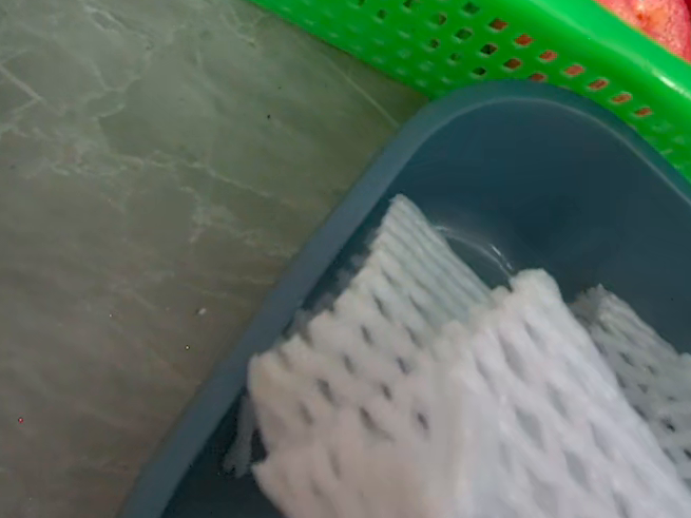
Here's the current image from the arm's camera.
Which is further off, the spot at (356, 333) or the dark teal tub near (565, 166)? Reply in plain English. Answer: Of the spot at (356, 333) and the dark teal tub near (565, 166), the one sitting further away is the dark teal tub near (565, 166).
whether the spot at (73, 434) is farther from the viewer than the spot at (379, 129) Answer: no
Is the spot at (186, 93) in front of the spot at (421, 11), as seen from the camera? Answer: no
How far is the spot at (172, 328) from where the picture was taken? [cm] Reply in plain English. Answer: The spot at (172, 328) appears at a camera distance of 18.9 cm.
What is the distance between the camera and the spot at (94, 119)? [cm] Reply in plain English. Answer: The distance between the camera and the spot at (94, 119) comes out to 19.3 cm.
